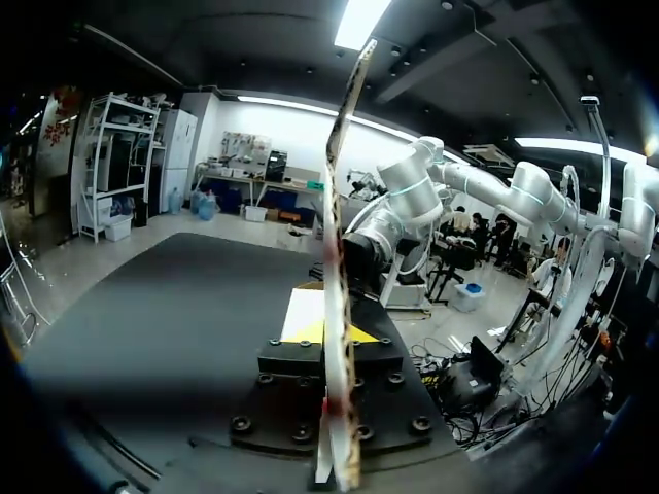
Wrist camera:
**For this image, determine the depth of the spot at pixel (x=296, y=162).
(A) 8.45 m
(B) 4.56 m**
B

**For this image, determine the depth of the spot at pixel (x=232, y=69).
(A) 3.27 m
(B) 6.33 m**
A

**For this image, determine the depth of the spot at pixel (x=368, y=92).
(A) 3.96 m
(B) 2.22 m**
A

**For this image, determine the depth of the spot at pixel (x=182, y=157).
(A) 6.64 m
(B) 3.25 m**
B

